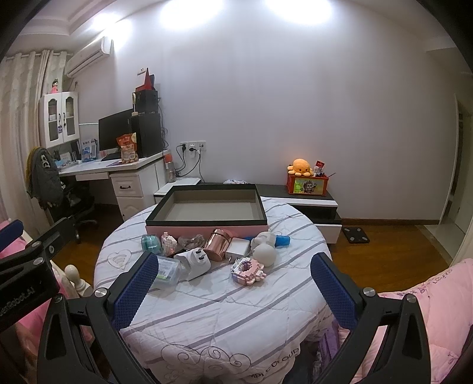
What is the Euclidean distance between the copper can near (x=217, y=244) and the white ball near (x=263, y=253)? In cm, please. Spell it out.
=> nine centimetres
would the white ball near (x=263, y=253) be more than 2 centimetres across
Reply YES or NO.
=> YES
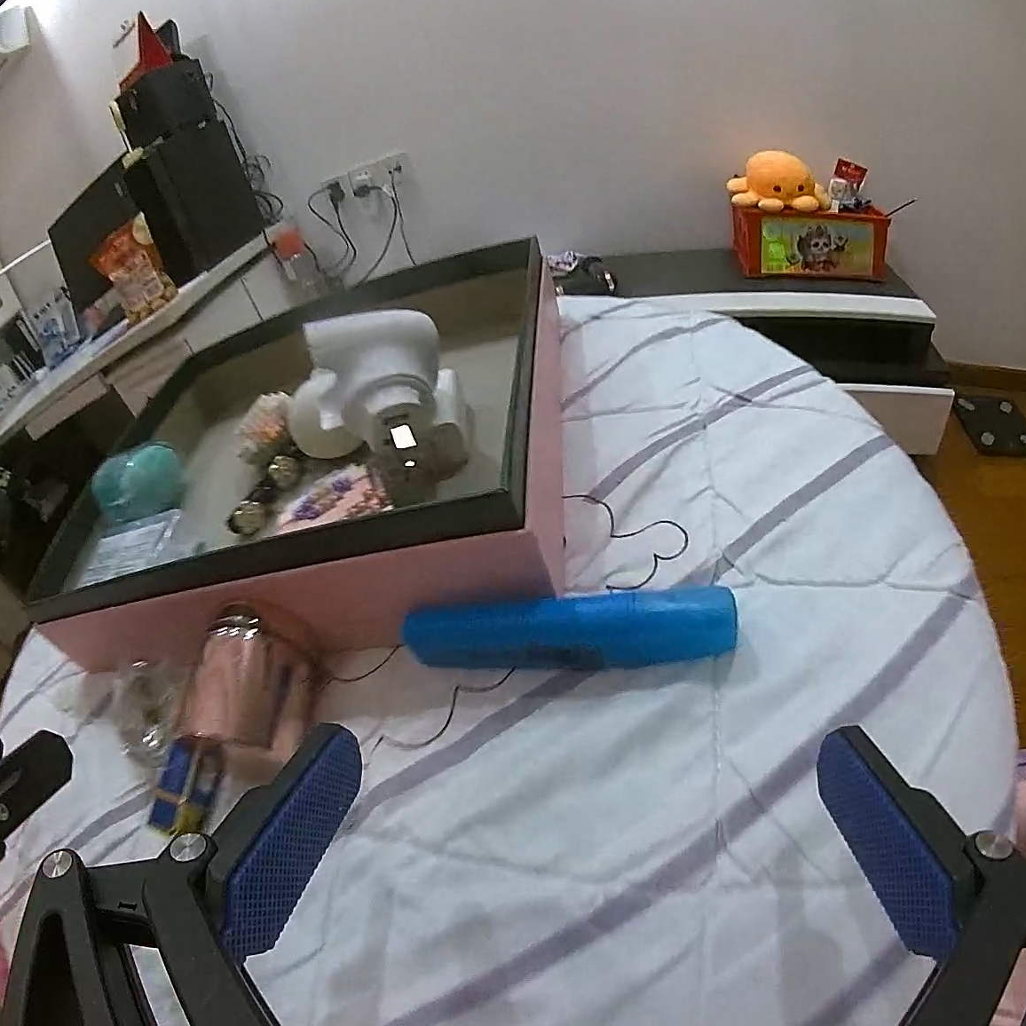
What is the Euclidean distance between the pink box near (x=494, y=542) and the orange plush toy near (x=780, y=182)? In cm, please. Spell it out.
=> one hundred eleven centimetres
